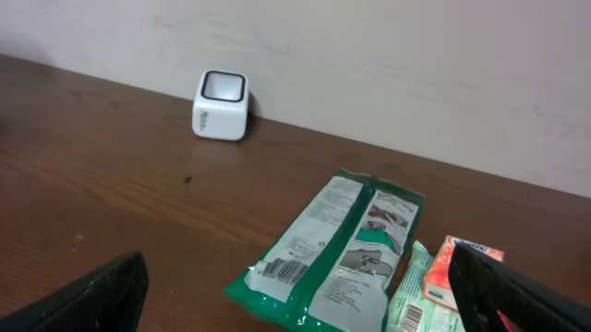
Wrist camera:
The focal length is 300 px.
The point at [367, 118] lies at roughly 23 inches from the camera.
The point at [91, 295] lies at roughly 3 inches from the camera.
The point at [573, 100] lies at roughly 20 inches from the camera.
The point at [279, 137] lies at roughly 22 inches from the camera.
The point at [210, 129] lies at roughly 20 inches from the camera.
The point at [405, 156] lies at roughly 23 inches from the camera.
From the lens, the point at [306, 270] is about 11 inches away.
